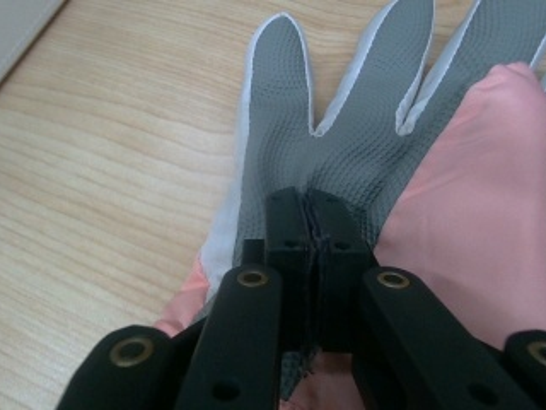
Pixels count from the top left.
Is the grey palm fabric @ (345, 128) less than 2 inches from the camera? No.
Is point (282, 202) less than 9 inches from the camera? Yes.
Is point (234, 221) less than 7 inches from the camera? Yes.
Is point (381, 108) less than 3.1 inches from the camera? No.
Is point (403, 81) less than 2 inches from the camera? No.
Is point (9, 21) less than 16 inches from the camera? Yes.
